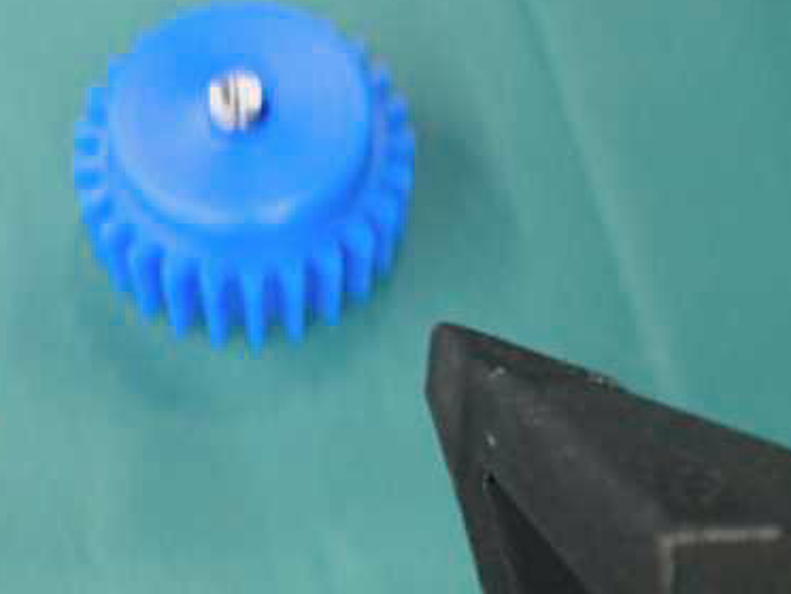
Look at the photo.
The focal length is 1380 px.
1. I need the width of the gear at (245, 173). Answer in millimeters. Number only.
77
2. How far off is the gear at (245, 173) from whoever took this picture (millimeters)? Number only.
298
3. Hey, how wide's the shaft at (237, 99) (millimeters)? Number only.
12
4. Tell me the distance from the camera to the shaft at (237, 99). Answer in millimeters. Number only.
302
